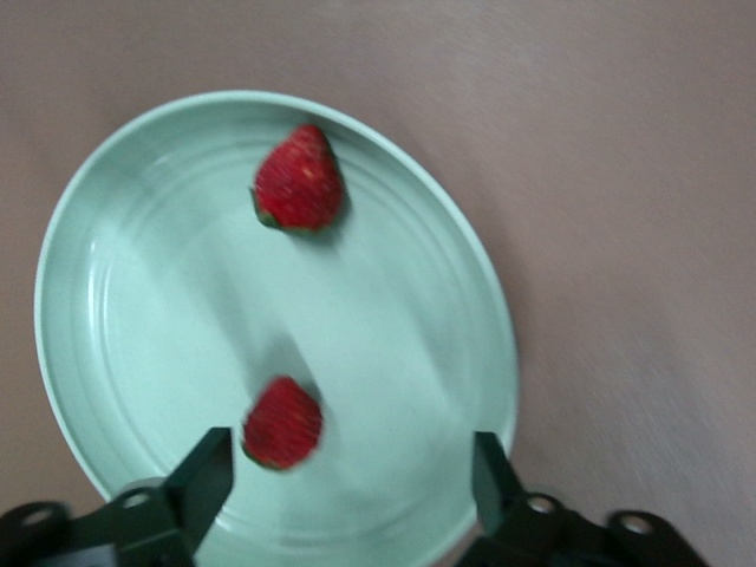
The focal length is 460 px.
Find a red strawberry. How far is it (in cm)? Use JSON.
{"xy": [285, 422], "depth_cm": 17.6}
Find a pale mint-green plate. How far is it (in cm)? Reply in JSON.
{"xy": [174, 301], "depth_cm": 20.0}
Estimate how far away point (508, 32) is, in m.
0.153
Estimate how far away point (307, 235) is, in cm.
18.0
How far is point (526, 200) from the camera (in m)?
0.162
